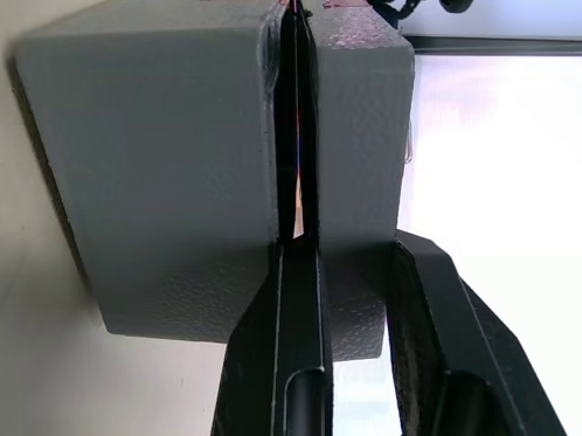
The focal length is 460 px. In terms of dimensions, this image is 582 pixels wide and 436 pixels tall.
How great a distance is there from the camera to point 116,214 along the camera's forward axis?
87 mm

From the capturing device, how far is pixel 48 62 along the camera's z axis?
0.072m

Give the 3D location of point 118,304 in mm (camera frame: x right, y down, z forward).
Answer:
(-38, 19, 99)

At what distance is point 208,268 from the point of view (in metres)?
0.092

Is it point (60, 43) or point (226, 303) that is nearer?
point (60, 43)

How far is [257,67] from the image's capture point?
0.237 feet

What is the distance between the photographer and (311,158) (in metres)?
0.086

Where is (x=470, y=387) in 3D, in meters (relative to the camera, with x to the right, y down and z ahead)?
(0.024, 0.022, 0.061)

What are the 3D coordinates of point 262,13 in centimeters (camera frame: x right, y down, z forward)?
(-0.5, -3.7, 8.1)

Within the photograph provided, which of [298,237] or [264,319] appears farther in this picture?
[298,237]

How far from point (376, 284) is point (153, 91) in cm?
5.5

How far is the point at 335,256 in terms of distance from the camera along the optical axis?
89 millimetres

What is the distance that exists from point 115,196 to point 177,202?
0.039 ft

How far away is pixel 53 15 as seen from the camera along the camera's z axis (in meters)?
0.085

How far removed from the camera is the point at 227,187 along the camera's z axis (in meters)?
0.082

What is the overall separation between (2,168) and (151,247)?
0.030 m

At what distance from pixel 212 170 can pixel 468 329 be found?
0.048m

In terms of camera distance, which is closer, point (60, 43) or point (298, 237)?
point (60, 43)

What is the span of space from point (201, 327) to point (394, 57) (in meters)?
0.068

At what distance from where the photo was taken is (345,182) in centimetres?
8.1

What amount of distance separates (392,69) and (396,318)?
43mm
